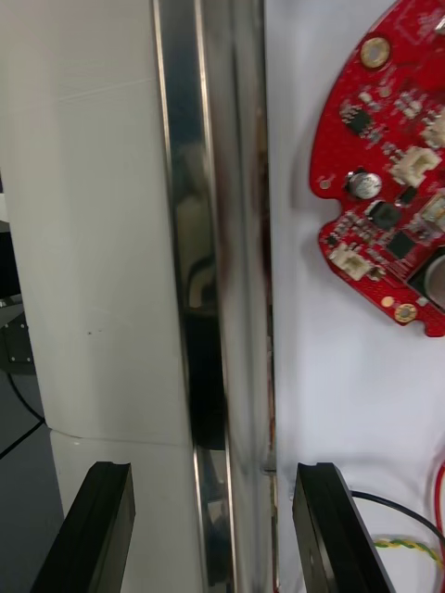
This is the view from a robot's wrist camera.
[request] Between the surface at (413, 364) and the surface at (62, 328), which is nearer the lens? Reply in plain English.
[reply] The surface at (413, 364) sits closer.
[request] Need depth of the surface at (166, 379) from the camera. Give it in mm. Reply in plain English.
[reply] Roughly 136 millimeters from the viewpoint.
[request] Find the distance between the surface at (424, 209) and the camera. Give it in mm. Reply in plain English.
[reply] Estimated at 96 millimeters.
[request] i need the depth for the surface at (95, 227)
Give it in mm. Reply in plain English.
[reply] 126 millimeters.
